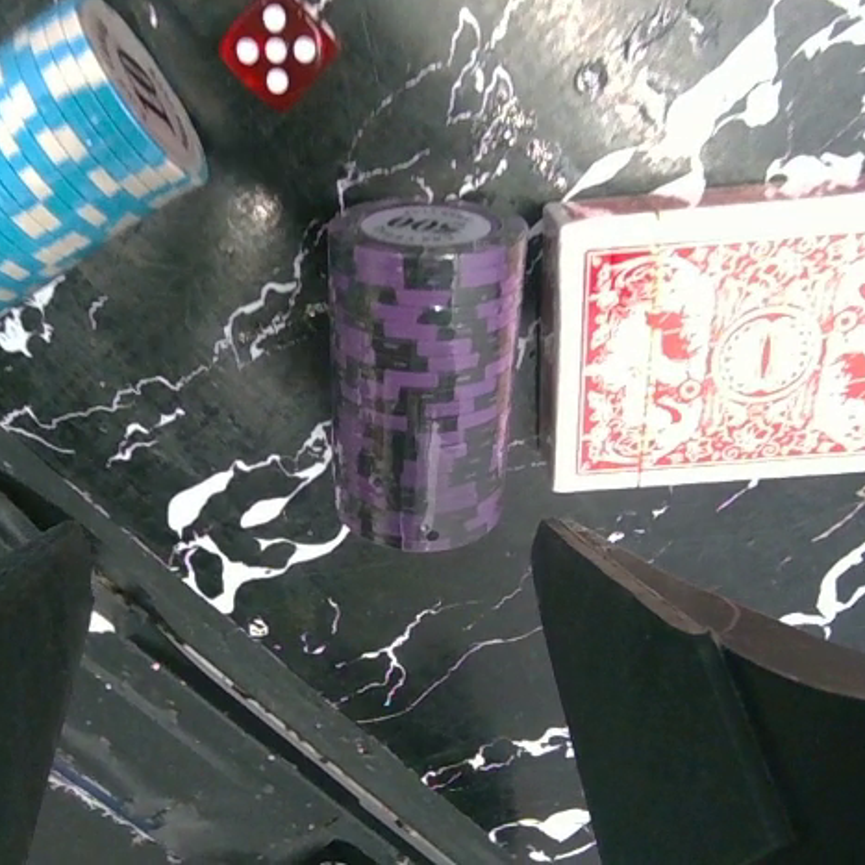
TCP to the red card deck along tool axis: 4.4 cm
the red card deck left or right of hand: right
